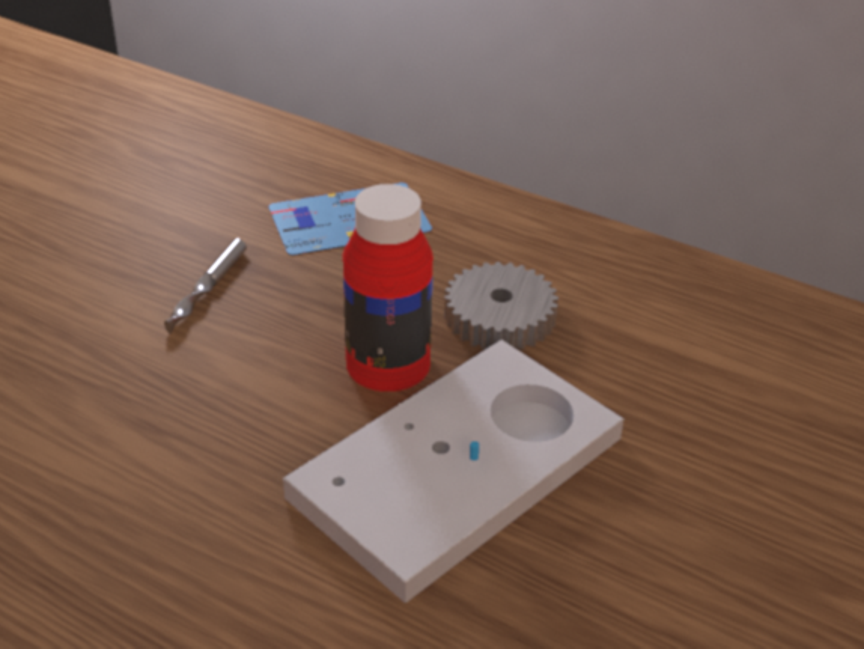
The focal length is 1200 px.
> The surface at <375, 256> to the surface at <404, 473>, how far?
approximately 3.9 inches
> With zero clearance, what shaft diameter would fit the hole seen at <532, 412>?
approximately 1.5 inches
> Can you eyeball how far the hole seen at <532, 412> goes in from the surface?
approximately 0.5 inches
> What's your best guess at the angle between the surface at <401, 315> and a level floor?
approximately 90°
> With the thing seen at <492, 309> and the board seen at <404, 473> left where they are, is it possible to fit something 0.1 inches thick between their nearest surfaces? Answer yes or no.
yes
